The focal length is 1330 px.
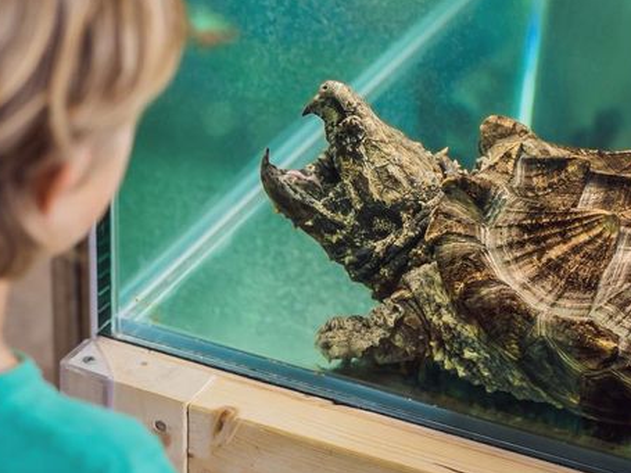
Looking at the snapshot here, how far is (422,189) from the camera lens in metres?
1.15

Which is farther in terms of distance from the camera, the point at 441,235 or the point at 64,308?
the point at 64,308

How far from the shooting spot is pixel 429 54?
1.13 metres

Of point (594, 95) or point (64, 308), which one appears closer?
point (594, 95)

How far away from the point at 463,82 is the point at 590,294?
0.24 metres

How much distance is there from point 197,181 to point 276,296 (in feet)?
0.41

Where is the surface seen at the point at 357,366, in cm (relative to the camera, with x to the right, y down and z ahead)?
(4, 11, 114)

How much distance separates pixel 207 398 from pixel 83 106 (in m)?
0.64

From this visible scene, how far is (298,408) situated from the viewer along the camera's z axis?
1116 millimetres

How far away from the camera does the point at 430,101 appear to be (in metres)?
1.17

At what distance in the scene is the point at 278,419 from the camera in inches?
43.3

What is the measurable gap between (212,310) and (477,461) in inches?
11.4

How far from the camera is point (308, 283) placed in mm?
1217

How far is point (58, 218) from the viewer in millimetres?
561

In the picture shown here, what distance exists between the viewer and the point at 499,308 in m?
1.01

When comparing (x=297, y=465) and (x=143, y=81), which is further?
(x=297, y=465)

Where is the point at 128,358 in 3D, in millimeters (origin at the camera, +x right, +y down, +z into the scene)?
(-167, 109, 1186)

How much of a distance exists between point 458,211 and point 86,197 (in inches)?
22.1

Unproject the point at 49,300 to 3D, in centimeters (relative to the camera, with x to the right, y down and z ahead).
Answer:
(-42, 10, 209)

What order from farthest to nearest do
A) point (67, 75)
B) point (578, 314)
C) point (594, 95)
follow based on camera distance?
point (594, 95)
point (578, 314)
point (67, 75)

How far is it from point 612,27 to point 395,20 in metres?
0.19

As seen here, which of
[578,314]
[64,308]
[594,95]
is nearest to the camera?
[578,314]

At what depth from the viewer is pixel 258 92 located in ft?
3.72
